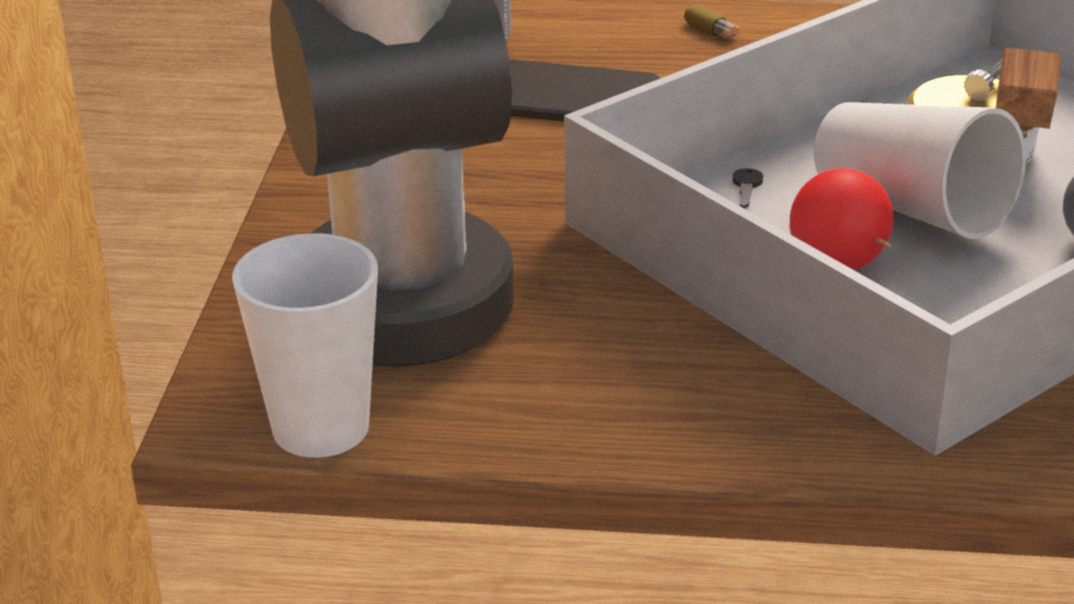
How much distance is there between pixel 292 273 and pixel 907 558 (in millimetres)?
1131

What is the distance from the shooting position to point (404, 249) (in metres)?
0.985

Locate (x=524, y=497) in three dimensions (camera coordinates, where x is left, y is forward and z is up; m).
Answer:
(0.006, 0.917, -0.099)

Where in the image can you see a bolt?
(982, 82)

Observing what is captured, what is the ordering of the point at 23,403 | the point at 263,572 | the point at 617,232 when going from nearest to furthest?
the point at 617,232 < the point at 23,403 < the point at 263,572

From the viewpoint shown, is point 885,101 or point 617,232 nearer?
point 617,232

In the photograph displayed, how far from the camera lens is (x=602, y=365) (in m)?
0.997

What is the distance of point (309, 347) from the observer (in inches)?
34.82

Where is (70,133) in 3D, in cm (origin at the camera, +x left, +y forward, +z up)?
(39.0, 151.5, 14.1)

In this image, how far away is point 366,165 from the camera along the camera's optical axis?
3.131 feet

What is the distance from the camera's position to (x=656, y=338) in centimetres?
101.8

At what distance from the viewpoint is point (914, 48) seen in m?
1.264

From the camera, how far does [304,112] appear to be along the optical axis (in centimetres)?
93.3

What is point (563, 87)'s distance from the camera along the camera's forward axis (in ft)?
4.135

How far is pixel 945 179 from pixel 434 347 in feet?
1.013

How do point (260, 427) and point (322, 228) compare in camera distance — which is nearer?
point (260, 427)

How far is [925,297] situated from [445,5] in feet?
1.085

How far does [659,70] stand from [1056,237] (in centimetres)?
33.1
